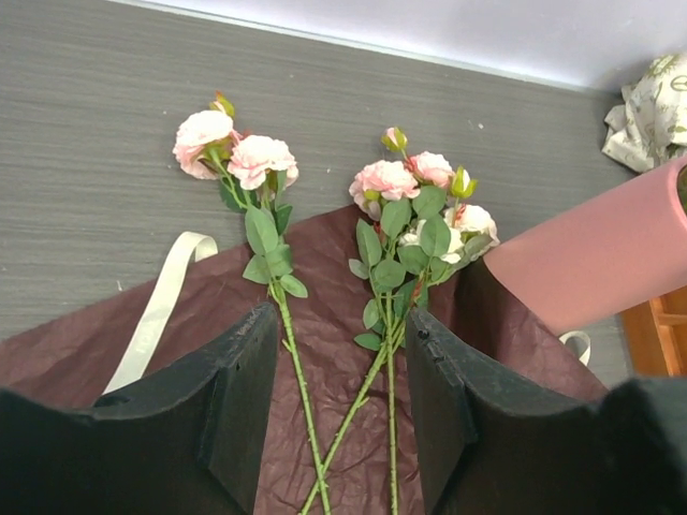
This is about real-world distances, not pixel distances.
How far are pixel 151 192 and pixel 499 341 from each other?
397 millimetres

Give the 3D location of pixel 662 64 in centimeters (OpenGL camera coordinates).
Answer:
(49.5, 29.9, -71.0)

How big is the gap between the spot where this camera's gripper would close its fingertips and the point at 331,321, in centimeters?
35.5

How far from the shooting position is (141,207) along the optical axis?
489 mm

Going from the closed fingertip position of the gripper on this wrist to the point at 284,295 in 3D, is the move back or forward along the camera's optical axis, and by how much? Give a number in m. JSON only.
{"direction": "forward", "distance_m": 0.331}

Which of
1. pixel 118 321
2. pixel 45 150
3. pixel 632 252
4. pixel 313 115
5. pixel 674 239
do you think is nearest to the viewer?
pixel 674 239

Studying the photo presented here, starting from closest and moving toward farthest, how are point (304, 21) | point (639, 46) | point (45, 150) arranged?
point (45, 150) → point (304, 21) → point (639, 46)

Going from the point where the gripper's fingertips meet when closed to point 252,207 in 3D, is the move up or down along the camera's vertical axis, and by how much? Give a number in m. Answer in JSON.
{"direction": "up", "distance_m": 0.070}

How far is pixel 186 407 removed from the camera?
0.070 metres

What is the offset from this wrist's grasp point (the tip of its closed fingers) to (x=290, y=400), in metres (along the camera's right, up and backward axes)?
(-0.051, -0.123, -0.308)

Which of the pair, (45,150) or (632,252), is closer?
(632,252)

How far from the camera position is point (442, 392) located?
0.086m

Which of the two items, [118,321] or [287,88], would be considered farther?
[287,88]

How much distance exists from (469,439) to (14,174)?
1.762 ft

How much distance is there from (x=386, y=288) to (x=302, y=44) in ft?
1.199

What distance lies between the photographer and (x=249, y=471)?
0.344 feet

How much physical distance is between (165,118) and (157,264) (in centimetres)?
17.9

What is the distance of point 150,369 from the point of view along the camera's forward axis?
1.413 ft

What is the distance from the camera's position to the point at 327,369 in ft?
1.575

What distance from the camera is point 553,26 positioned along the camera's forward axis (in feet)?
2.248

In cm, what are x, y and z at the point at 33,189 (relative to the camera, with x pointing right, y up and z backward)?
(-31.0, 6.8, -46.2)

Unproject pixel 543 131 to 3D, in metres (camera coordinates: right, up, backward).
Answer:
(0.314, 0.198, -0.722)

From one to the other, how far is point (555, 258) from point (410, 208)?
17.9 centimetres

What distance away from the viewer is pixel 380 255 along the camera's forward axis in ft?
1.690

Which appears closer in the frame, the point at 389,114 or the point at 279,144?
the point at 279,144

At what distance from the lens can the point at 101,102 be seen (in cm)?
51.8

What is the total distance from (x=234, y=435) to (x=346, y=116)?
56.8 centimetres
